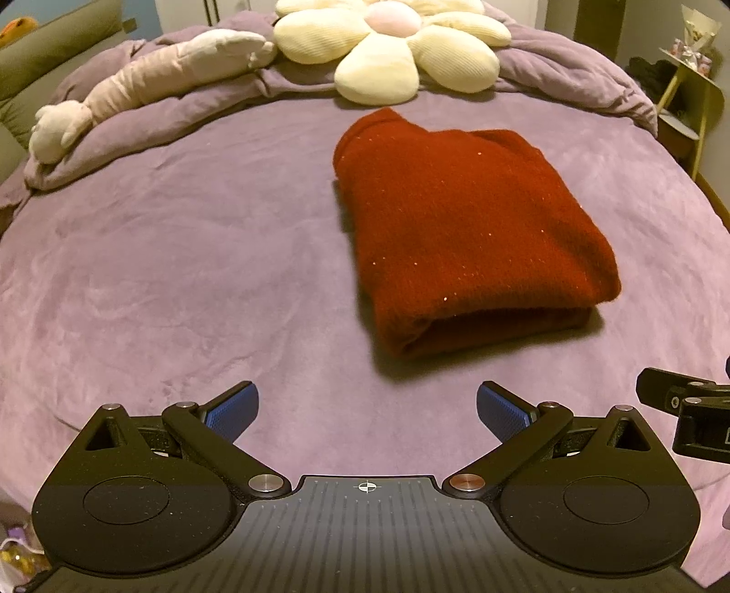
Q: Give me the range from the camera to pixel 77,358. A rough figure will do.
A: 29 centimetres
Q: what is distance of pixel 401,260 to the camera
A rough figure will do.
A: 26 centimetres
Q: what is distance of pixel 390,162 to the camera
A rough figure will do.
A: 30 centimetres
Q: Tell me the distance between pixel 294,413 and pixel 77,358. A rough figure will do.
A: 28 centimetres
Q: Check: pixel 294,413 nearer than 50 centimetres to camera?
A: Yes
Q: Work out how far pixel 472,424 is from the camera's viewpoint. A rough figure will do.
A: 23 centimetres
